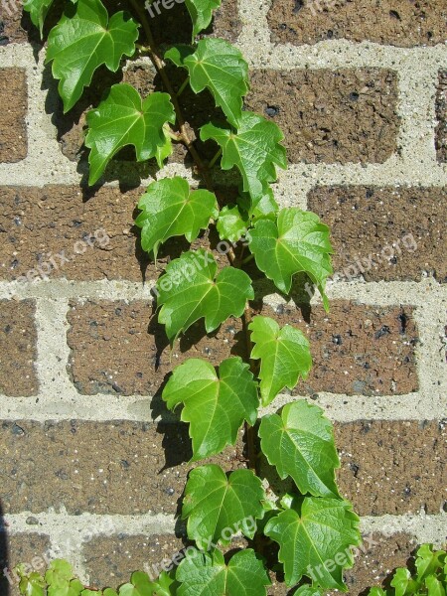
1. How wide should I open the fingers to get around the ivy leaf located at (213, 401)? I need it in millimeters.
Around 49 mm across.
2. Depth reading at the brown brick located at (333, 346)? I need it in millimeters.
I'd estimate 575 mm.
3. Could you estimate how far the ivy leaf located at (213, 401) is from the camera? I need it in millimeters.
554 mm.
